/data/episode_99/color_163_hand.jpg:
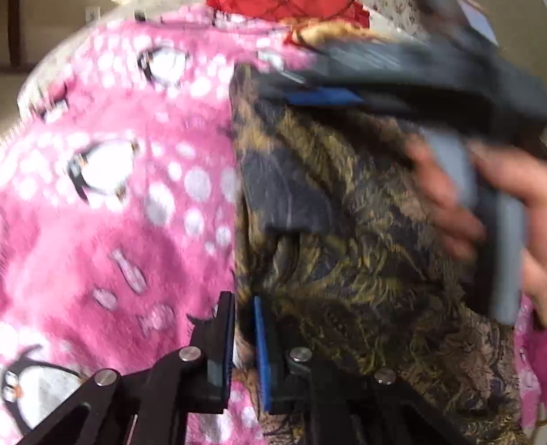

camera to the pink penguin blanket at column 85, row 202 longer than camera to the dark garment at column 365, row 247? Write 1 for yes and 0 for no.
0

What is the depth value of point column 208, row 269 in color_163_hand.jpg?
14.3 cm

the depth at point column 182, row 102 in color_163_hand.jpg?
19.9 cm

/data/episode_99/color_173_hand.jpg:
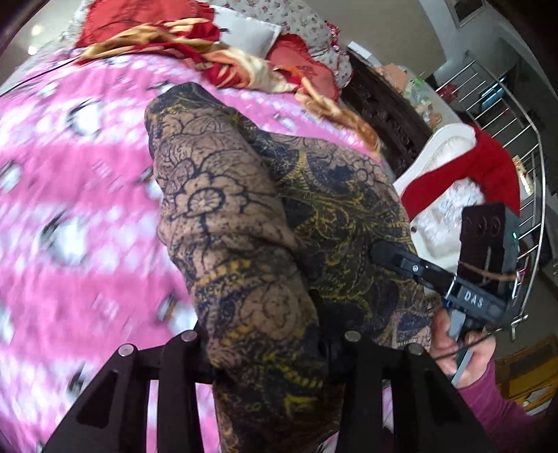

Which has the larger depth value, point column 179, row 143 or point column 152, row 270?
point column 152, row 270

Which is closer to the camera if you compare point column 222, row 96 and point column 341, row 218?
point column 341, row 218

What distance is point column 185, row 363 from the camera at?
5.8 cm

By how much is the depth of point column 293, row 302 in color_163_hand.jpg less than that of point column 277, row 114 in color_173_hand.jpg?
17.4 cm

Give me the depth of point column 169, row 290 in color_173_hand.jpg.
16.1 cm

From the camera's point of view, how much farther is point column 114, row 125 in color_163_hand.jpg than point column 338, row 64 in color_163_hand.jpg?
4.7 cm

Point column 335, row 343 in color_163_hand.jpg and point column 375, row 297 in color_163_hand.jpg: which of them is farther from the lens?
point column 375, row 297 in color_163_hand.jpg

